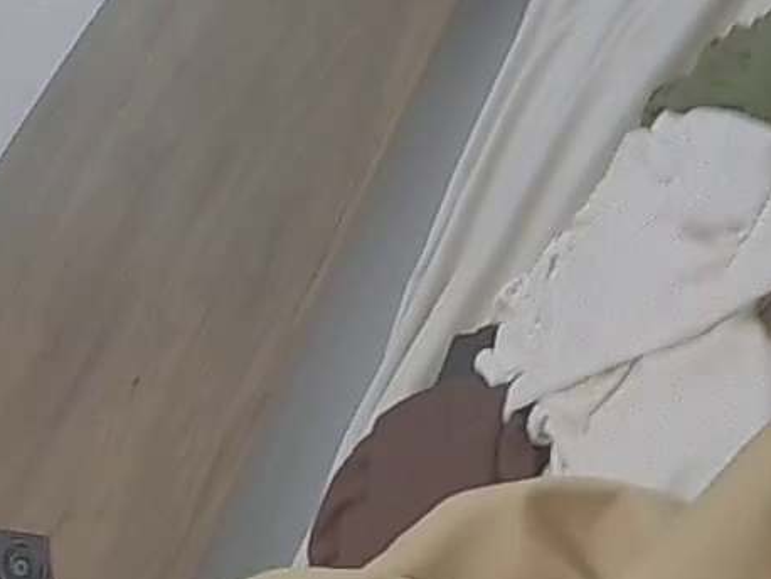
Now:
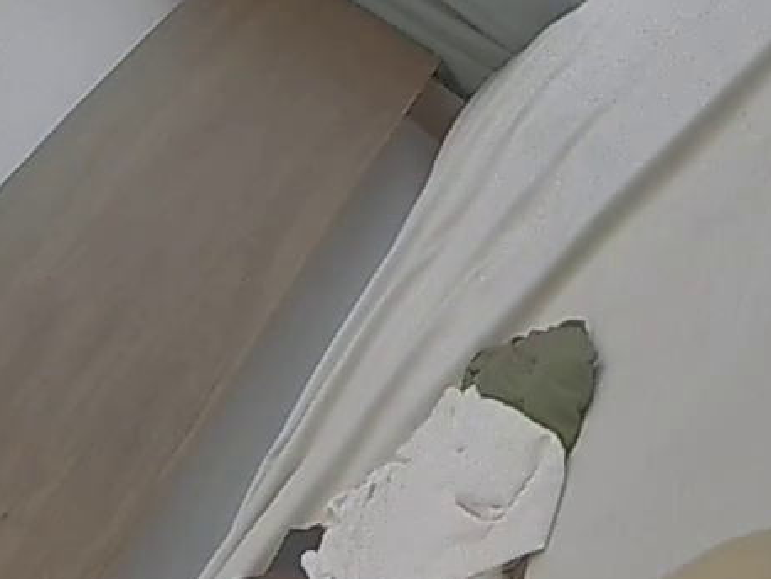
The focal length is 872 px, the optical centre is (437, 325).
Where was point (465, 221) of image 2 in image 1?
out of view
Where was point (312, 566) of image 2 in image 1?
[490, 367]
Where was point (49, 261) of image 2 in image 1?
[146, 105]
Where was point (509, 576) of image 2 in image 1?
[765, 314]
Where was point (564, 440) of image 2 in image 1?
out of view
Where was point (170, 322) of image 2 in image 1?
[287, 150]
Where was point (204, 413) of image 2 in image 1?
[338, 242]
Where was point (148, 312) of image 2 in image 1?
[262, 142]
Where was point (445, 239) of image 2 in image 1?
[581, 7]
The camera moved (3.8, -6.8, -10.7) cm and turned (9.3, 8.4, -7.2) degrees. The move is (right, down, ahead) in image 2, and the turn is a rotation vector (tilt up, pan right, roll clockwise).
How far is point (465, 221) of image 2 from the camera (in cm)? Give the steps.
Match in image 1: out of view, so can't triangulate
Estimated depth ~ 99.8 cm
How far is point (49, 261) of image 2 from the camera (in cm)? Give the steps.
Match in image 1: (146, 105)
Lens distortion: too large to triangulate
Estimated depth ~ 105.1 cm
